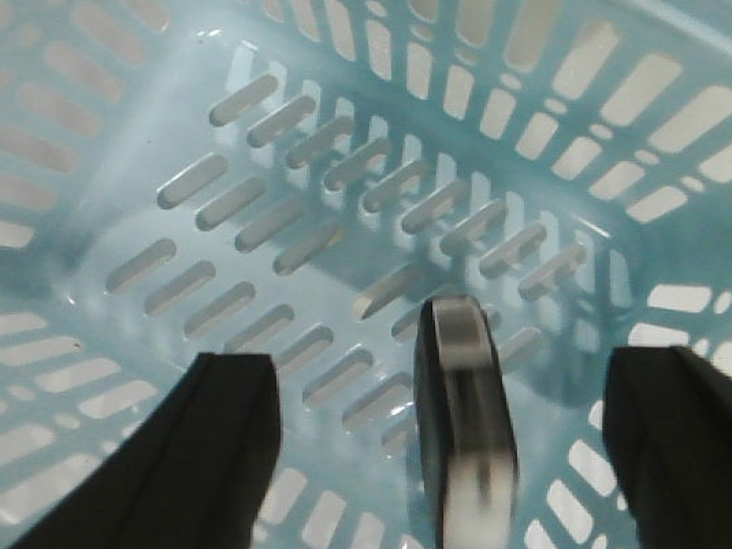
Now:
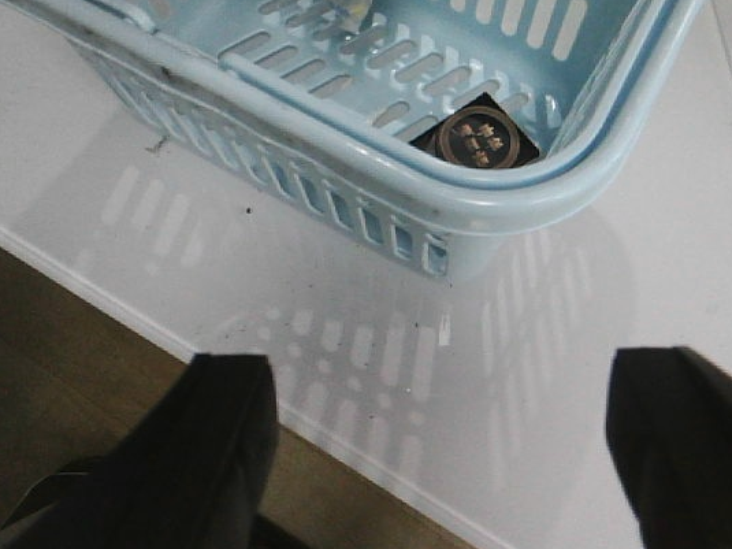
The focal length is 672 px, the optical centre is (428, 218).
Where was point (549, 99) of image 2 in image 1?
[614, 256]
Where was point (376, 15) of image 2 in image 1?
[375, 122]
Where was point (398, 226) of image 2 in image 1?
out of view
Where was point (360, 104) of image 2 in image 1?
[352, 273]
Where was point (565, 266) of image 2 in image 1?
hidden
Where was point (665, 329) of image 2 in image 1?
out of view
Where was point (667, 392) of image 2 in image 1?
on the gripper
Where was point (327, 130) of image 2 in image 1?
out of view
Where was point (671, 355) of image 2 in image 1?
on the gripper
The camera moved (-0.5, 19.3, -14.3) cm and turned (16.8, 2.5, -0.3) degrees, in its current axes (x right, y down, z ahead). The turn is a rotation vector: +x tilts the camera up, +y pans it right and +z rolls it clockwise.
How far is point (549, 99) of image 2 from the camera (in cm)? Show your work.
Same point in image 1: (614, 256)
Lens distortion: small
Without the rotation = (614, 256) rotated by (-16.8, -2.5, 0.3) degrees = (592, 462)
Parallax in y = 462 − 99 = 363 px
Pixels from centre = 462 − 218 = 244 px
Depth = (focal length × move down − pixels from centre × move ahead) / parallax = (672 × 19.3 − 244 × (-14.3)) / 363 = (12969.6 − (-3489.2)) / 363 = 16458.8 / 363 = 45.3 cm
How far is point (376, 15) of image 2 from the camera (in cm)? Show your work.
Same point in image 1: (375, 122)
Lens distortion: small
Without the rotation = (375, 122) rotated by (-16.8, -2.5, 0.3) degrees = (345, 320)
Parallax in y = 320 − 15 = 305 px
Pixels from centre = 320 − 218 = 102 px
Depth = (focal length × move down − pixels from centre × move ahead) / parallax = (672 × 19.3 − 102 × (-14.3)) / 305 = (12969.6 − (-1458.6)) / 305 = 14428.2 / 305 = 47.3 cm
